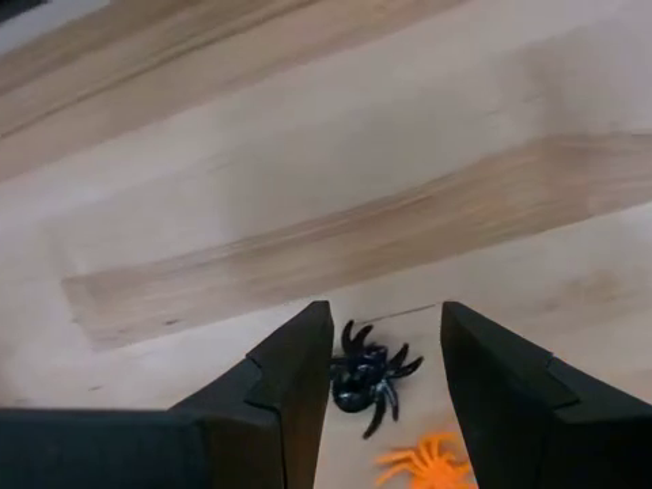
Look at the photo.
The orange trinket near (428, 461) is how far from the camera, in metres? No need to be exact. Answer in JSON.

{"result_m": 0.12}

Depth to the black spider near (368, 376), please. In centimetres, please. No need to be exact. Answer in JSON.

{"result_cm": 12}

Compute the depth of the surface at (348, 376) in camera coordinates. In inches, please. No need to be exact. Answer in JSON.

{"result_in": 5}

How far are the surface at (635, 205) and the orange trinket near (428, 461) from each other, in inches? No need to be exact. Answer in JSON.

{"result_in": 3}

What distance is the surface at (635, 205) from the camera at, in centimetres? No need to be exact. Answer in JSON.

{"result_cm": 10}

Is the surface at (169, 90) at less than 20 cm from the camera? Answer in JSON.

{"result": true}

